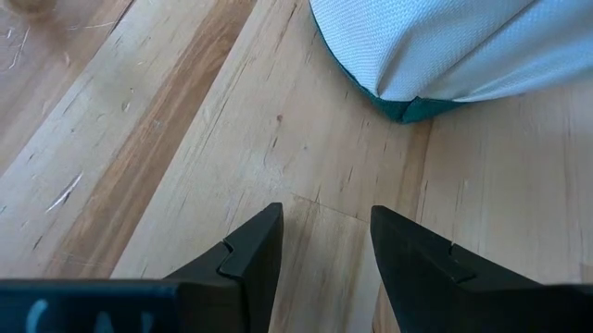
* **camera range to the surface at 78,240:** 10 cm
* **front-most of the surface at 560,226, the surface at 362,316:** The surface at 362,316
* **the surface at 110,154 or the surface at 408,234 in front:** The surface at 408,234
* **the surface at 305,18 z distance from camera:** 15 cm
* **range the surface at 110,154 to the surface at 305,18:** 11 cm
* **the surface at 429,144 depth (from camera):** 14 cm
